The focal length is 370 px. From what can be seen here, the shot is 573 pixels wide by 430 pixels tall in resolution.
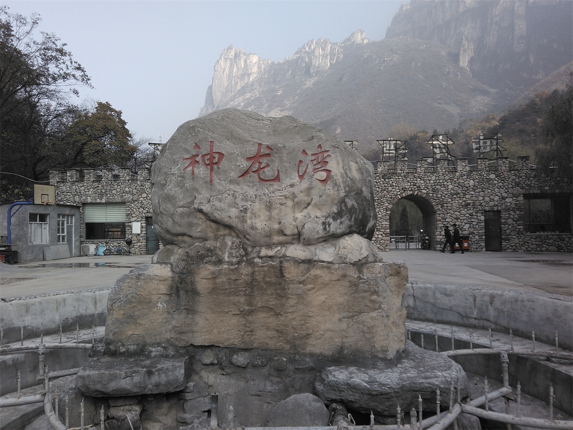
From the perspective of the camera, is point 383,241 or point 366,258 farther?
point 383,241

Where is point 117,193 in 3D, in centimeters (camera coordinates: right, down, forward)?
(-893, -114, 1953)

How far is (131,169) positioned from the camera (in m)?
19.7

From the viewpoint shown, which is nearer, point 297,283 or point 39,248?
point 297,283

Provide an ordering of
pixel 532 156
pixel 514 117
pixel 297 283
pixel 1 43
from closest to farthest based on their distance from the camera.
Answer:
pixel 297 283 → pixel 1 43 → pixel 532 156 → pixel 514 117

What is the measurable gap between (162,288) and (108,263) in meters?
12.9

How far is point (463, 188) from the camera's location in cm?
1853

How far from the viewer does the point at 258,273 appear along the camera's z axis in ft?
10.6

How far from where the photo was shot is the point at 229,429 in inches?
82.2

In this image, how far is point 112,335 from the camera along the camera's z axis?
3.24 meters

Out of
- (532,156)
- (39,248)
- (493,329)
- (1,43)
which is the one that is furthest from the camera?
(532,156)

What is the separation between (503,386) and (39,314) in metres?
5.34

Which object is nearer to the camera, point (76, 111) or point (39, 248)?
point (39, 248)

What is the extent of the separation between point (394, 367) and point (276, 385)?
40.3 inches

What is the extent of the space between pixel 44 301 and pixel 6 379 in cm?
123

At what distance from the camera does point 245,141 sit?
3.56m

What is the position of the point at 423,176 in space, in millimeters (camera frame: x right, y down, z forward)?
(6997, -1975, 18891)

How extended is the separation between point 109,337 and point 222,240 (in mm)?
1290

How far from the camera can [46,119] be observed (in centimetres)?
2375

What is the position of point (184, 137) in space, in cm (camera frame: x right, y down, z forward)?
(-98, -74, 354)

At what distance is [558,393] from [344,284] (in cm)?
221

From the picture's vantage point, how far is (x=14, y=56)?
66.8 ft

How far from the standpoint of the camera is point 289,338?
3262 mm
